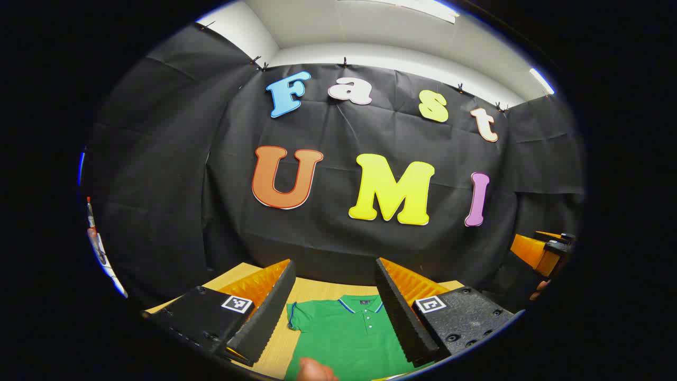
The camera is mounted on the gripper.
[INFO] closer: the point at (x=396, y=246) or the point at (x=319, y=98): the point at (x=396, y=246)
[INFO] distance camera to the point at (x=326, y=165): 713 mm
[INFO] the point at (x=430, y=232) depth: 626 mm
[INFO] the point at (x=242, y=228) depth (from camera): 653 mm
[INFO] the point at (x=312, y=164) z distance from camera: 713 mm
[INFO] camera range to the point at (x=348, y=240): 643 mm
